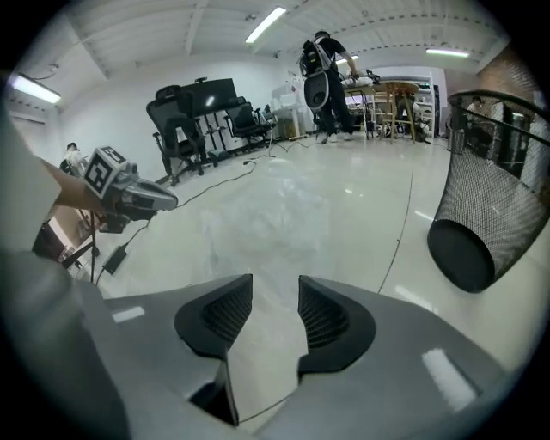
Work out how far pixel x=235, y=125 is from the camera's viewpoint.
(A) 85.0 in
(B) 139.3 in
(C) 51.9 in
(A)
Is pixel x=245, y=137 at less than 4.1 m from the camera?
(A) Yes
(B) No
(A)
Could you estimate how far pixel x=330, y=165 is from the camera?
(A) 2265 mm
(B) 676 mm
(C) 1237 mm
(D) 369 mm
(B)
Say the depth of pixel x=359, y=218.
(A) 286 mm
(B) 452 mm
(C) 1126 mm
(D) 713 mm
(A)
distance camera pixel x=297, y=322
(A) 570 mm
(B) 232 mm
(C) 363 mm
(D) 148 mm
(D)
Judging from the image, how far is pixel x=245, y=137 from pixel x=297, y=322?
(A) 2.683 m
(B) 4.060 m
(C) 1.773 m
(A)
